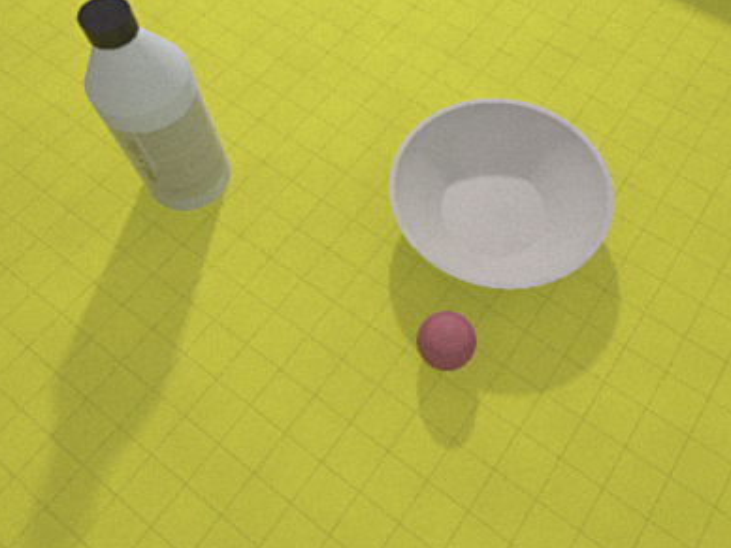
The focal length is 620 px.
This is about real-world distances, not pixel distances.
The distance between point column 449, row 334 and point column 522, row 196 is 14.2 cm.
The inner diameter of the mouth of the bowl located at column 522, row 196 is 15.1 cm.
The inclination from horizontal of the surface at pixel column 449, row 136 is 45 deg.
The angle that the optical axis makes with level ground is 66 deg.
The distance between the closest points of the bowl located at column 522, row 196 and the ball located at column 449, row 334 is 2.2 cm.
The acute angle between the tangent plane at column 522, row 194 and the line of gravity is 90 deg.
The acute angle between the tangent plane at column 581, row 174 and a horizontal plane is 46 deg.
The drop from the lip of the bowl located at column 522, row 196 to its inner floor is 3.5 cm.
